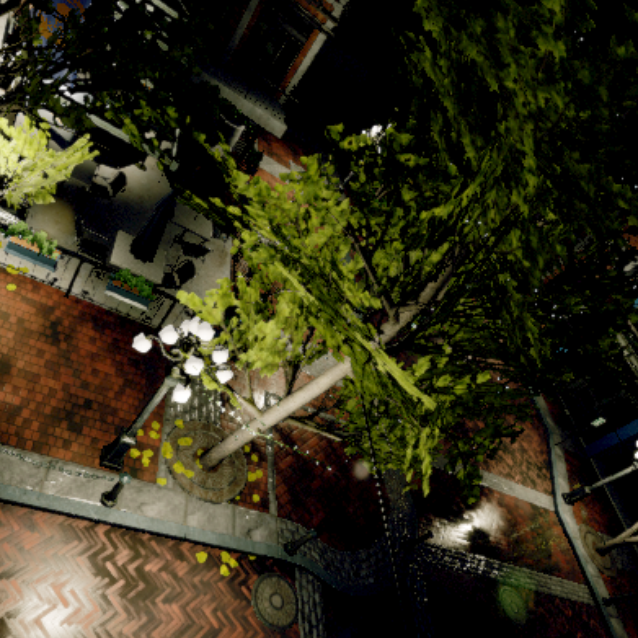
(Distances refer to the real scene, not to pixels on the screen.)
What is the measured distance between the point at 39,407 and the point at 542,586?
14052 mm

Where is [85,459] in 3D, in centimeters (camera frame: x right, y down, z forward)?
(-402, 242, 839)

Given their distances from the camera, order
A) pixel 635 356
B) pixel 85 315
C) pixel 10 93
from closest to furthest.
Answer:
pixel 10 93 → pixel 85 315 → pixel 635 356

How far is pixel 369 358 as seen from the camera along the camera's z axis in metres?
5.18

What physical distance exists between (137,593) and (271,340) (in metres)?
4.57

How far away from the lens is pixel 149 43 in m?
4.04

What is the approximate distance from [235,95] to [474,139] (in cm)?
2052

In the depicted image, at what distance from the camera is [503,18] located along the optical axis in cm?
366

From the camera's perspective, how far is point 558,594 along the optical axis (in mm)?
14680

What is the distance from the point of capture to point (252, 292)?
26.5 ft

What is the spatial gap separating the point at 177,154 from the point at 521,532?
14.1 meters

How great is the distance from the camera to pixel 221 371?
24.4 feet

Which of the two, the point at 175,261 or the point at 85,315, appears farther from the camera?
the point at 175,261

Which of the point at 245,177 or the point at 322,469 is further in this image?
the point at 322,469

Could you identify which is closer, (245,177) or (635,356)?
(245,177)

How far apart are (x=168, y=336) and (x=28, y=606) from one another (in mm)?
4307

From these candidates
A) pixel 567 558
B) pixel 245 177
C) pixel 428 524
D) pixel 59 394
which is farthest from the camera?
pixel 567 558

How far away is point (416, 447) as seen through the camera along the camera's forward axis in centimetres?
530

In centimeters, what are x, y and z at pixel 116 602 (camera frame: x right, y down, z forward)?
(-311, 436, 722)

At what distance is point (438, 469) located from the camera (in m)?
15.1

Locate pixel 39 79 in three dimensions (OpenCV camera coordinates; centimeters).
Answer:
(-250, -209, 483)

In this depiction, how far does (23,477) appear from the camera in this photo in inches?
296

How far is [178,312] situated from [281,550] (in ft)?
19.8
